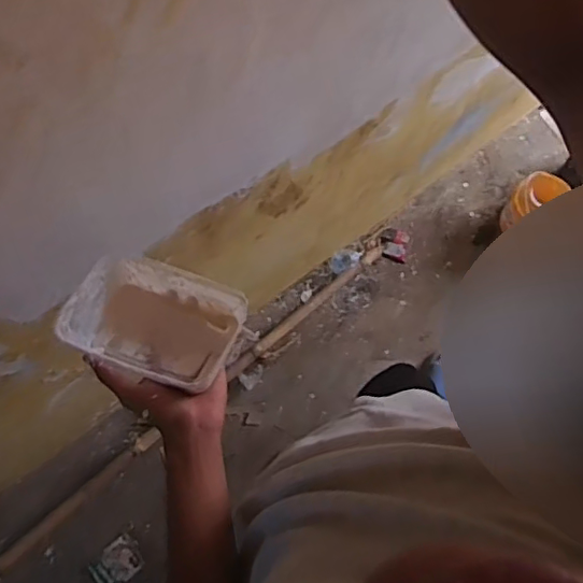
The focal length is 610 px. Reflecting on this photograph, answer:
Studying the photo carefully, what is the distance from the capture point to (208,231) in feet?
3.22

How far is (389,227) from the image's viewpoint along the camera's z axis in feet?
5.65

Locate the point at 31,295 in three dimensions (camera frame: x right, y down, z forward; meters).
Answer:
(-0.337, 0.005, 0.790)

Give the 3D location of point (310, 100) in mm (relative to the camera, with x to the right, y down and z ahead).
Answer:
(28, -281, 897)

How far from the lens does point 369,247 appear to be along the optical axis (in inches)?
67.27

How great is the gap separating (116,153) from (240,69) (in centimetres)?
16.9

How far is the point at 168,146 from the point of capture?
0.71 metres

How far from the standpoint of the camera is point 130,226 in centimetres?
79.8

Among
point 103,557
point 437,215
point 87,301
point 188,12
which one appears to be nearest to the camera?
point 188,12

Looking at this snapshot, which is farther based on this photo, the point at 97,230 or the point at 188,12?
the point at 97,230

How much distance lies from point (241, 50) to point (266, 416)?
110.4 cm

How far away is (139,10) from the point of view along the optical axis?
0.52 m

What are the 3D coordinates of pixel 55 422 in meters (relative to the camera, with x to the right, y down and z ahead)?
(-0.566, 0.313, 1.461)

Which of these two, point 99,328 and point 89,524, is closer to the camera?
point 99,328

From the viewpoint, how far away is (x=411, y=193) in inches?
67.87

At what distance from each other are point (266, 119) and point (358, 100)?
23.9 centimetres

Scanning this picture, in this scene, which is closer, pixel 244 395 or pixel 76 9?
pixel 76 9

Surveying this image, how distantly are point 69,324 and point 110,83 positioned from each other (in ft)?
0.77

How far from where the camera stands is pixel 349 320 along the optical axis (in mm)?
1653

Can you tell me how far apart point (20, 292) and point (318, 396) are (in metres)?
0.98

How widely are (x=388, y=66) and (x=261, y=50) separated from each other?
0.36m

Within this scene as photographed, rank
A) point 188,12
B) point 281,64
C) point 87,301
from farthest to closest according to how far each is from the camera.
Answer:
point 281,64 > point 87,301 > point 188,12

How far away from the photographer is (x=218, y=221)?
98.1 centimetres
